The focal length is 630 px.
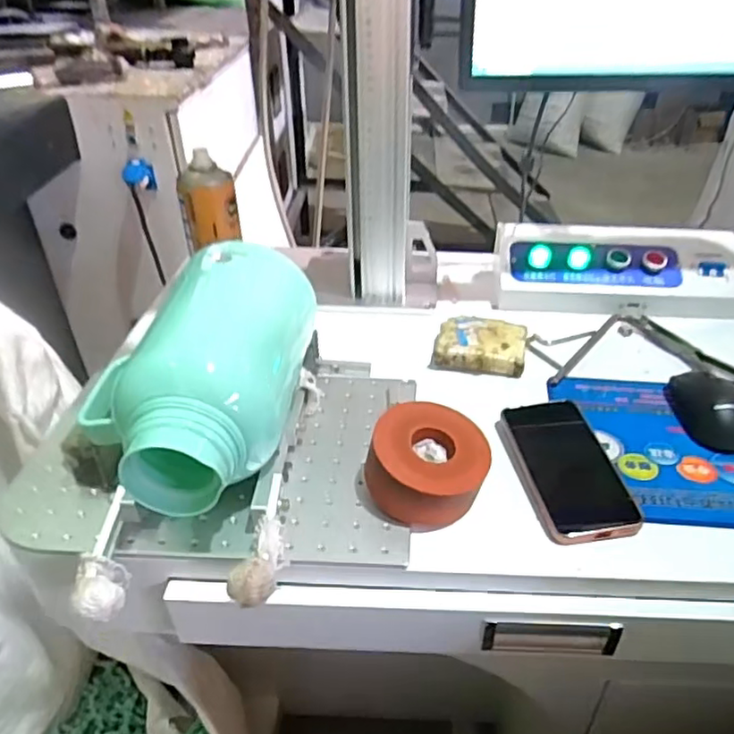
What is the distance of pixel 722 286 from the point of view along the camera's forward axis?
768mm

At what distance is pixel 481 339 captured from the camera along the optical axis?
2.244ft

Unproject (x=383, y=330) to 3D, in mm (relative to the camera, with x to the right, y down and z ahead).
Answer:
(21, -42, 754)

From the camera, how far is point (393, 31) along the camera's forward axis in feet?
2.12

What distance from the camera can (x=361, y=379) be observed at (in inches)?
26.33

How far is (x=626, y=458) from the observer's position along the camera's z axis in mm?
565

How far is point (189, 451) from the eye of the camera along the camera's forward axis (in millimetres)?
439

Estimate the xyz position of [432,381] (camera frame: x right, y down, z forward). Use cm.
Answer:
(7.1, 1.6, 67.4)

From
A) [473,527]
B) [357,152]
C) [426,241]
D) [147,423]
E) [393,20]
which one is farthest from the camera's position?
[426,241]

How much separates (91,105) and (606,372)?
1069 mm

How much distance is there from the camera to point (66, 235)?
1.37 meters

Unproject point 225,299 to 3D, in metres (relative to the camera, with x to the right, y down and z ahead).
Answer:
(-0.116, -0.054, 0.534)

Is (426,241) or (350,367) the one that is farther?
(426,241)

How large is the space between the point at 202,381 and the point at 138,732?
0.69 m

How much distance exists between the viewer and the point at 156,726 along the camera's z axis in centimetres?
82.6

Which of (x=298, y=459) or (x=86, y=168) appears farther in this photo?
(x=86, y=168)

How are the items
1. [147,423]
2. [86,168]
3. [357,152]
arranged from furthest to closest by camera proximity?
[86,168], [357,152], [147,423]

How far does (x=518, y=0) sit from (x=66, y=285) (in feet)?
3.62

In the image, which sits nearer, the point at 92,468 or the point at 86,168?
the point at 92,468

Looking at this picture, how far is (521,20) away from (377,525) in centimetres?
116.6

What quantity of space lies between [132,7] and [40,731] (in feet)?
7.84

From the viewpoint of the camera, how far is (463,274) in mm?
882

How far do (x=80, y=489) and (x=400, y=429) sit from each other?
0.27 m
